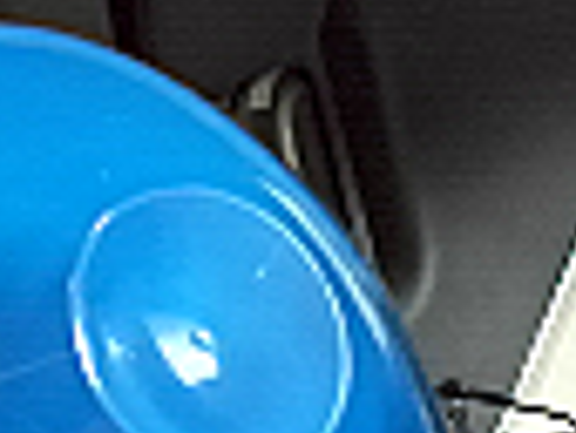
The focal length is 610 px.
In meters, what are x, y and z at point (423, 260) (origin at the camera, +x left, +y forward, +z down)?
(-0.090, 0.402, 0.029)

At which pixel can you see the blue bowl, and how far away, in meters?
[71, 314], 0.192 meters

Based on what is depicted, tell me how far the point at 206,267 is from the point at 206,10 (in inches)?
15.44

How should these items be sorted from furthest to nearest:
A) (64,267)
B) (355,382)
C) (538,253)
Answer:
(538,253) → (64,267) → (355,382)

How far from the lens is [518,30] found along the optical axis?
0.369m

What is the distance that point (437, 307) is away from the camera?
0.400 metres

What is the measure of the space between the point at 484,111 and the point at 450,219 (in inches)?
2.83

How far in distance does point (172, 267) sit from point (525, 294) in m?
0.270

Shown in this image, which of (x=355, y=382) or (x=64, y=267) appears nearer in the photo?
(x=355, y=382)

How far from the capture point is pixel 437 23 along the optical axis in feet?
1.276

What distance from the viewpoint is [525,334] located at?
377 millimetres

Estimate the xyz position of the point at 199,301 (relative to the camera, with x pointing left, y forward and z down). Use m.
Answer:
(0.025, 0.176, 0.024)

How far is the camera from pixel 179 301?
17.9cm

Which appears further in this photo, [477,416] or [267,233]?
[477,416]

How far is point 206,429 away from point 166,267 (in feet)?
0.165

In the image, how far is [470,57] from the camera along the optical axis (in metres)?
0.382

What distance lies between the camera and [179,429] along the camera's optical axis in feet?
0.613

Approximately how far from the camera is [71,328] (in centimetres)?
19.3
